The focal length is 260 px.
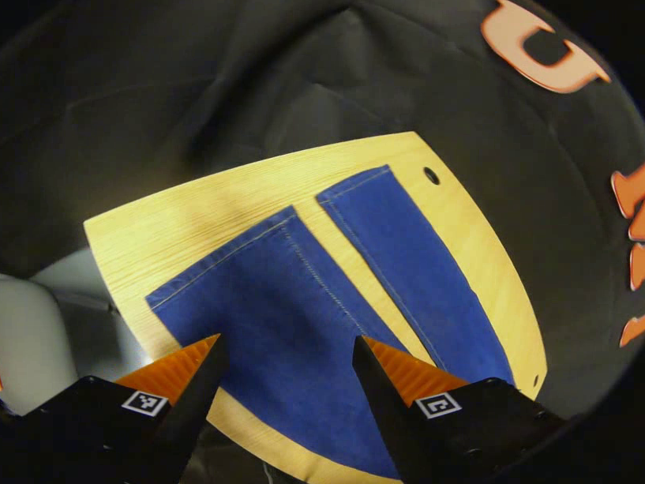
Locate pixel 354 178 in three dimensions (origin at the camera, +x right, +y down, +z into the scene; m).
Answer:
(0.053, -0.112, 0.385)

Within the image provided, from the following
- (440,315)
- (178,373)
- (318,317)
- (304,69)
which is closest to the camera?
(178,373)

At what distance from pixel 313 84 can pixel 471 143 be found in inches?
19.54

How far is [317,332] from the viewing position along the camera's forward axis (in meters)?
0.247

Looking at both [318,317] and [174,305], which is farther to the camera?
[318,317]

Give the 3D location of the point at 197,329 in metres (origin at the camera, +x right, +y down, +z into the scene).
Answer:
(-0.109, 0.090, 0.193)

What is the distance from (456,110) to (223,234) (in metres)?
0.644

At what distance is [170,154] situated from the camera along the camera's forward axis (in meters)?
0.623

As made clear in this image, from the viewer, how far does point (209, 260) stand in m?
0.226

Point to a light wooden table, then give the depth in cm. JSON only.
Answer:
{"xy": [182, 231], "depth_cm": 22.5}

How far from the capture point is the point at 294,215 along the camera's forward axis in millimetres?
300

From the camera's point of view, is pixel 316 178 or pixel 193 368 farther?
pixel 316 178

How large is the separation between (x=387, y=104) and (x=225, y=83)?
0.449m

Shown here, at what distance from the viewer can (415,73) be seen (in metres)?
0.484

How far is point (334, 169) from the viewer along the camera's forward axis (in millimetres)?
379

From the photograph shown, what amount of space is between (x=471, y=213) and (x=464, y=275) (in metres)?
0.252

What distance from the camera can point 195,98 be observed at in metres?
0.470

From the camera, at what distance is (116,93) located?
11.39 inches
